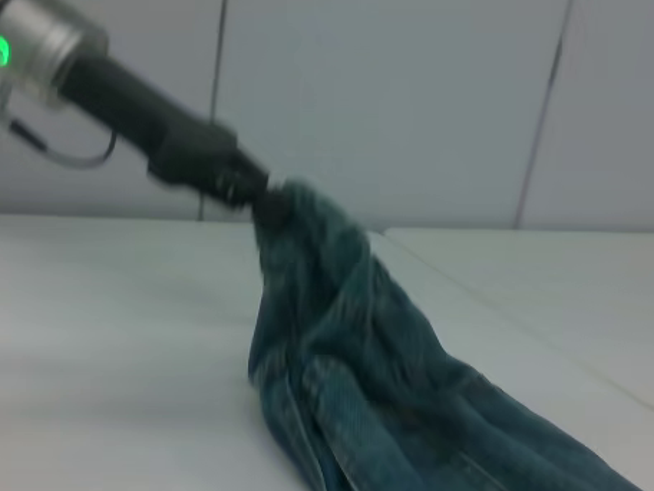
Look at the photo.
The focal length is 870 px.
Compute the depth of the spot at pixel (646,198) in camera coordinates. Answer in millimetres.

Roughly 1066 mm.

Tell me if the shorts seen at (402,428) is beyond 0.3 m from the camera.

yes

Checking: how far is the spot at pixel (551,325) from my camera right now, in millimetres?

About 724 mm from the camera.

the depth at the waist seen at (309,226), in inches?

I'd estimate 19.7 in.

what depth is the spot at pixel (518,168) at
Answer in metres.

It's 0.981 m away.

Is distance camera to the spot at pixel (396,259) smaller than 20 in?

no

